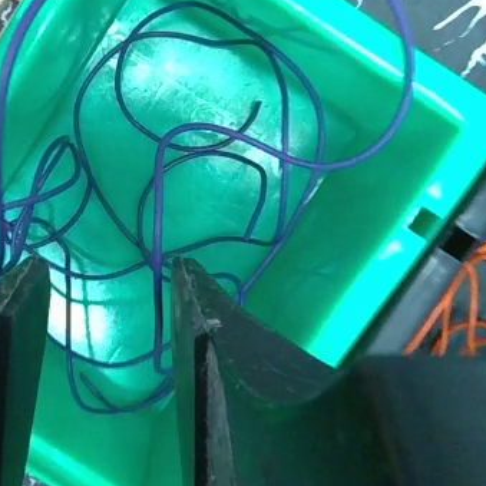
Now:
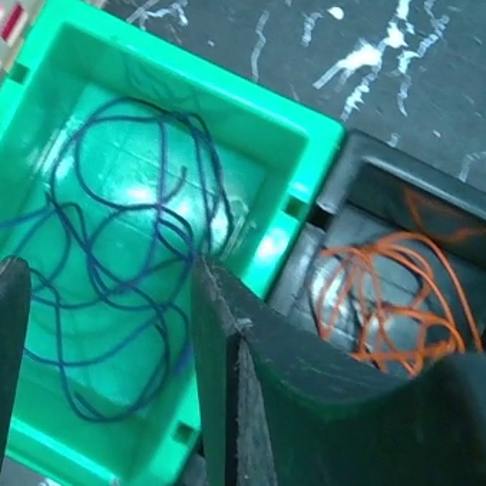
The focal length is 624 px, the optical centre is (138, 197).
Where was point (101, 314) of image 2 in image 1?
[122, 290]
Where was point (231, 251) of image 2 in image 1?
[296, 232]
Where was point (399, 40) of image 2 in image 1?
out of view
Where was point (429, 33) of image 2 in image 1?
out of view
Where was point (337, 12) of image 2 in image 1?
out of view
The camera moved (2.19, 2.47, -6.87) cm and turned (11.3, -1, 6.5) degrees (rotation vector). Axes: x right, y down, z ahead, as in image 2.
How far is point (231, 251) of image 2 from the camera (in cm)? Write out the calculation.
Same point in image 1: (296, 232)
Lens distortion: small
Corrected for the turn = (296, 232) rotated by (-11.3, 1, -6.5) degrees = (323, 339)
Disparity in x = 323 - 231 = 92 px
Pixels from centre = 323 - 138 = 185 px
Depth = (focal length * move right - pixels from centre * move ahead) / disparity = (624 * 2.19 - 185 * (-6.87)) / 92 = (1366.56 - (-1270.95)) / 92 = 2637.51 / 92 = 28.7 cm
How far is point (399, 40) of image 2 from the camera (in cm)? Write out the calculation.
Same point in image 1: out of view, so can't triangulate
Depth ≈ 30.4 cm
